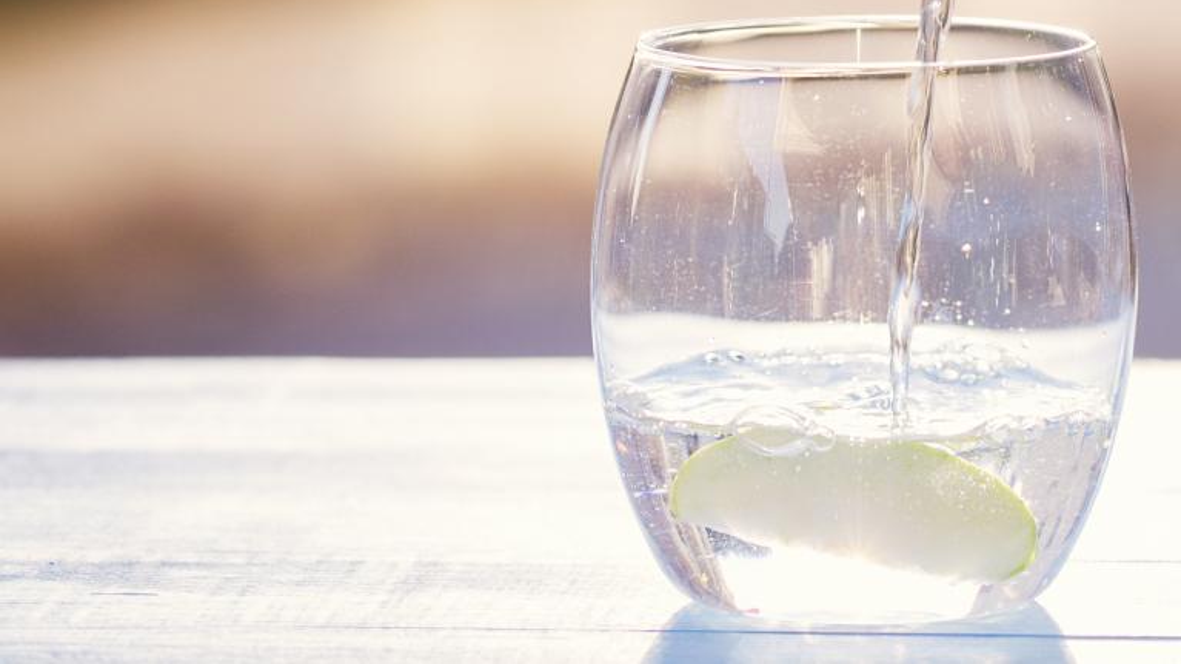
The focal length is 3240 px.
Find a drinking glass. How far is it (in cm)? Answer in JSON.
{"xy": [812, 313], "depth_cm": 51.8}
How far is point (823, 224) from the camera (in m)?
0.52
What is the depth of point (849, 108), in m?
0.52
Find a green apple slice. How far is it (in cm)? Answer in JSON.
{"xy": [861, 504], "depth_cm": 51.4}
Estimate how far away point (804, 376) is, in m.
0.52
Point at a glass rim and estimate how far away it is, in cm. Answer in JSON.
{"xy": [809, 25], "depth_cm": 57.2}
